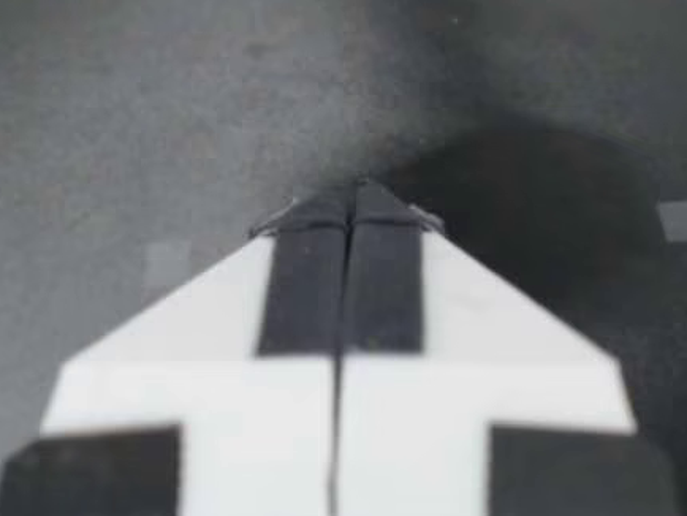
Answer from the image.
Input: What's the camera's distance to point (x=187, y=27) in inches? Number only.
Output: 19.7
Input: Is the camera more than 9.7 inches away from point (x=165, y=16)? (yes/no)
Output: yes
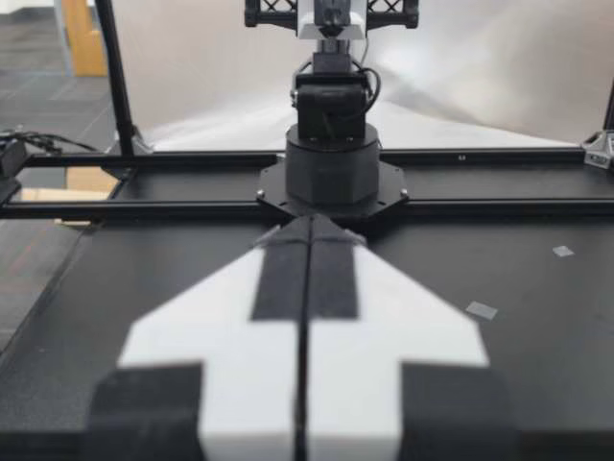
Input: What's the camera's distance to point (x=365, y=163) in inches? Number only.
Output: 29.6
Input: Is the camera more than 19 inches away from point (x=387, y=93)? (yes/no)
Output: yes
